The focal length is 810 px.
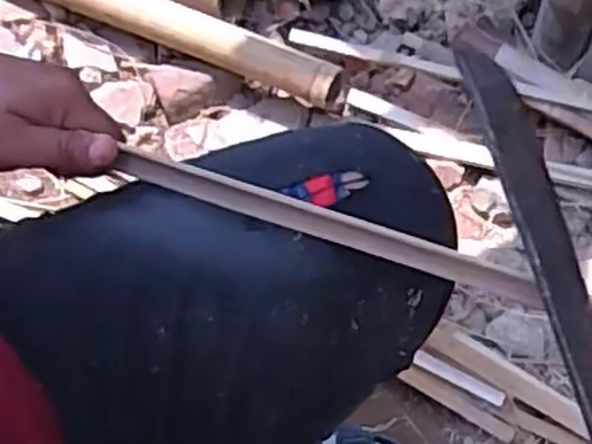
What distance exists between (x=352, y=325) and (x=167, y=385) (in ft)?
0.367

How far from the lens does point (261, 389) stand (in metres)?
0.469

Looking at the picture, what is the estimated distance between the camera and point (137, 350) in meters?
0.465

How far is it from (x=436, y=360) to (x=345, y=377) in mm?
348

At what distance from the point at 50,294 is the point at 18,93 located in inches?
4.64

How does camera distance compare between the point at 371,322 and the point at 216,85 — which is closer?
the point at 371,322

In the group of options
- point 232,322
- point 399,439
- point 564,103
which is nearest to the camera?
point 232,322

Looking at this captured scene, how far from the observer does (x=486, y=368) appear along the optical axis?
81.1 centimetres

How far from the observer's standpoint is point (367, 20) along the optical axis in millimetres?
1060

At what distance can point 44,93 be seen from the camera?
0.508 meters

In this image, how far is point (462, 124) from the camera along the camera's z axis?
98.4 cm

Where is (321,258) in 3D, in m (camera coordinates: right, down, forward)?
(0.015, 0.021, 0.460)

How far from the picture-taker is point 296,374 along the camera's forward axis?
0.477m

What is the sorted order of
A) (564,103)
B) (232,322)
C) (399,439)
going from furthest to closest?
(564,103) → (399,439) → (232,322)

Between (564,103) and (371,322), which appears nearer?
(371,322)

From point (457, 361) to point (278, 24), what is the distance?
1.596 feet

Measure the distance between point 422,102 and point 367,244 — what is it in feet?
2.015

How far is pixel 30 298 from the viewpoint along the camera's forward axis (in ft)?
1.601

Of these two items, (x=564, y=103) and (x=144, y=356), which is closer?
(x=144, y=356)

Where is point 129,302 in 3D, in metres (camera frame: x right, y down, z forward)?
(-0.094, 0.047, 0.472)

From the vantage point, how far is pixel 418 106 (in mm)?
1017

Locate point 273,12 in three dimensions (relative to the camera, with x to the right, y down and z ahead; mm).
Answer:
(-25, -255, 1045)

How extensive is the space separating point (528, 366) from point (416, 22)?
0.467 metres
